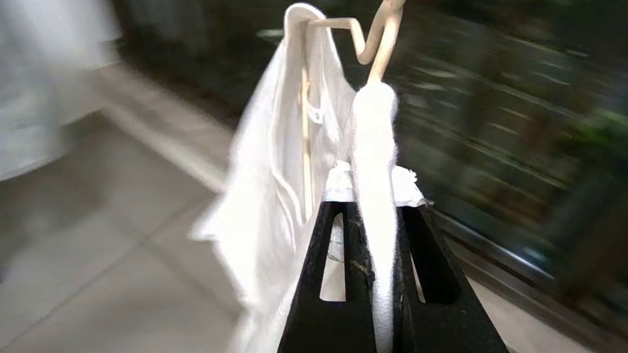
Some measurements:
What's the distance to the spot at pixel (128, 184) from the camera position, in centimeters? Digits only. 139
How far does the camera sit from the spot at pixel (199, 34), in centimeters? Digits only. 104
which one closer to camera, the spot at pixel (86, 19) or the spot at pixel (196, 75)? spot at pixel (196, 75)
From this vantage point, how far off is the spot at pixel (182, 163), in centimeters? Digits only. 136
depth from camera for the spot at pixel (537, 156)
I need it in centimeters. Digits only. 63
